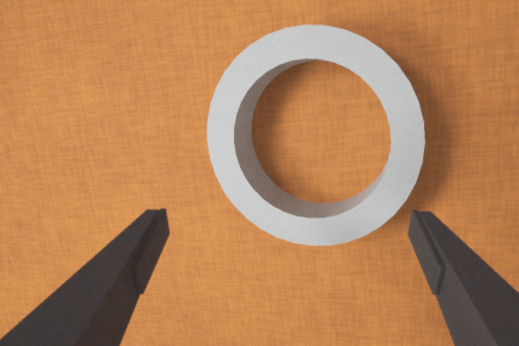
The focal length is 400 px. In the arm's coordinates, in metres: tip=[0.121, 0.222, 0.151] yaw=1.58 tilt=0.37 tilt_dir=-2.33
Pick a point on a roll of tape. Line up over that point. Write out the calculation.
Roll of tape: at (245, 163)
Where the gripper would land: (333, 165)
Error right in the image ≈ -0.043 m
Error up in the image ≈ 0.001 m
Image right, in the arm's axes = (cos(yaw), sin(yaw)) = (cos(1.58), sin(1.58)) = (-0.009, 1.000)
Image up, in the arm's axes = (-sin(yaw), cos(yaw)) = (-1.000, -0.009)
Move = error right · image right + error up · image up = -0.043 · (-0.009, 1.000) + 0.001 · (-1.000, -0.009) = (-0.001, -0.043) m
Goal = tip + move = (0.121, 0.222) + (-0.001, -0.043) = (0.120, 0.179) m
Length of the move = √((-0.001)² + (-0.043)²) = 0.043 m
Lined up already (within 0.02 m)? 0.043 ≥ 0.02, so no
